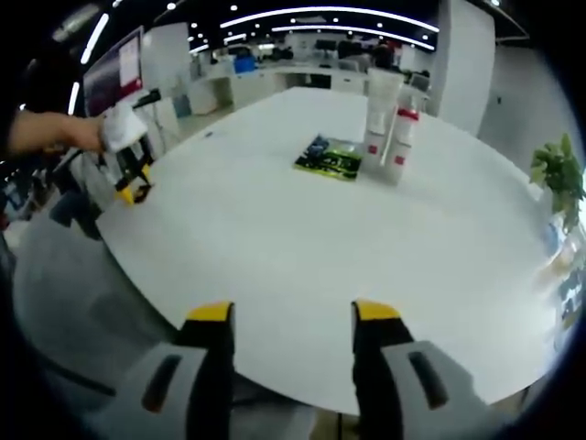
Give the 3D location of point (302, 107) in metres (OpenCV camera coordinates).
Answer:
(0.035, -0.419, 0.640)

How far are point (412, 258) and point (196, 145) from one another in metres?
0.540

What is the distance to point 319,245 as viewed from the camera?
0.229 m

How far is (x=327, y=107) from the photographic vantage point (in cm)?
64.3

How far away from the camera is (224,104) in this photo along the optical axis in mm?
3097

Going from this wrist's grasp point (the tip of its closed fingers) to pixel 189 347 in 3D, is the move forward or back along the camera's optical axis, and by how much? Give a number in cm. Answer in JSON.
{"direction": "back", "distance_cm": 7.2}

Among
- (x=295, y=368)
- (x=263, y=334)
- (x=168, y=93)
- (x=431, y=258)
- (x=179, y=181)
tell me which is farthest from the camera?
(x=168, y=93)

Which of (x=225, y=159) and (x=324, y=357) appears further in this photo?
(x=225, y=159)

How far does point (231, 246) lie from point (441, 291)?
10.70 inches

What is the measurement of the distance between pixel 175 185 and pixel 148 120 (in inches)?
66.45

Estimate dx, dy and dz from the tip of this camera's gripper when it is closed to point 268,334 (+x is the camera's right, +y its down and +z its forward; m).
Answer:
(-0.035, 0.054, 0.030)

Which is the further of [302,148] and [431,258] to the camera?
[302,148]

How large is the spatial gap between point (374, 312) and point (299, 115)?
2.019ft

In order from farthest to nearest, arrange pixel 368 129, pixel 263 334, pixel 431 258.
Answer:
pixel 368 129 > pixel 431 258 > pixel 263 334

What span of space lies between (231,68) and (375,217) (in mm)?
3361

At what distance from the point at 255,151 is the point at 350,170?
20.3 centimetres

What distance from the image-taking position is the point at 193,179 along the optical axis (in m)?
0.335

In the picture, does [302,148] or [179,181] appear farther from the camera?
[302,148]

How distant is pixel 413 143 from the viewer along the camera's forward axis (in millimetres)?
457

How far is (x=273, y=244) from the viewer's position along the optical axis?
23.1 cm

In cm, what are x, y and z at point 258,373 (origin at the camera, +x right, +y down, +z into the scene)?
(-3.1, 13.9, 12.9)

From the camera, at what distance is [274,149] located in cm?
39.7

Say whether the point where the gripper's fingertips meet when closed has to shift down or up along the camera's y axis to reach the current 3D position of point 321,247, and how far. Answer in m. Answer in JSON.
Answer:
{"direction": "up", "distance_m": 0.021}

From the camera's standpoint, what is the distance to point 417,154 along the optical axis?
16.00 inches

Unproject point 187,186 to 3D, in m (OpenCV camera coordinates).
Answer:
(-0.200, -0.060, 0.319)

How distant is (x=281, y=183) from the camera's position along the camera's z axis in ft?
1.025

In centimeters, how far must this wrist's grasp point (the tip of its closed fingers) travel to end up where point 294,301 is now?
6.2
